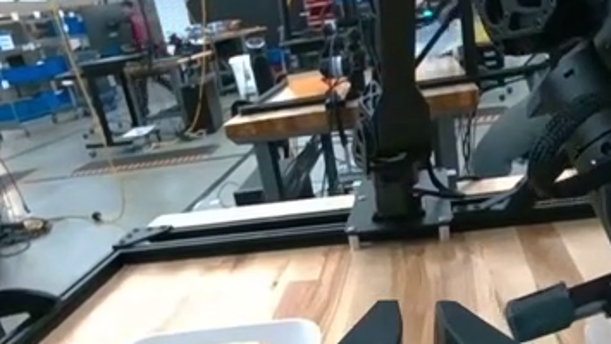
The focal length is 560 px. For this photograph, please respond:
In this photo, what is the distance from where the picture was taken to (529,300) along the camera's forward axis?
25.6 centimetres

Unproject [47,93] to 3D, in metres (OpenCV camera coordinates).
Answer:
(-2.442, -0.726, 5.727)

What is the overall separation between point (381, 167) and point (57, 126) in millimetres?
5830

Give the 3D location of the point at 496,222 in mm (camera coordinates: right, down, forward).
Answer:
(226, 59, 636)

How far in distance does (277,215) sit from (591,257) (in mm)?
421

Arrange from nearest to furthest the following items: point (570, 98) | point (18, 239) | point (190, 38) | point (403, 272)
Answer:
point (570, 98) < point (403, 272) < point (18, 239) < point (190, 38)

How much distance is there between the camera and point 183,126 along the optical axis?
6017 millimetres

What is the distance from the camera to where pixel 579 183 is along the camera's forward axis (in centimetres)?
26.3

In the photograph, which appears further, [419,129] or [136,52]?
[136,52]

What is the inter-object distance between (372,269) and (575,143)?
1.168 feet

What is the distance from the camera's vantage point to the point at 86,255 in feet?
11.260

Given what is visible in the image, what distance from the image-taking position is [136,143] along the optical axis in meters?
5.886

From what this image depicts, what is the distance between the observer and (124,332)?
57.0 cm

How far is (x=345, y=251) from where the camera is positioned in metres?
0.657

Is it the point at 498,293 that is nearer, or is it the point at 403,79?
the point at 498,293

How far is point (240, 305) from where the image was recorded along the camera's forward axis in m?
0.578

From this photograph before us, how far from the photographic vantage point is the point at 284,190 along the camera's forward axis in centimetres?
193.5

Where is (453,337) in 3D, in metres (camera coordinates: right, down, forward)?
(0.023, 0.026, 0.083)

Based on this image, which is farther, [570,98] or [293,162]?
[293,162]

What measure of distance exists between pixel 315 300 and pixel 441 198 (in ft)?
0.744

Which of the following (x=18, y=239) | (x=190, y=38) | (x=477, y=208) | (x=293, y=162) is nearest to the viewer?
(x=477, y=208)

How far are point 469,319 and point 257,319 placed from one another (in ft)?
1.555

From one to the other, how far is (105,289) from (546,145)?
22.37 inches
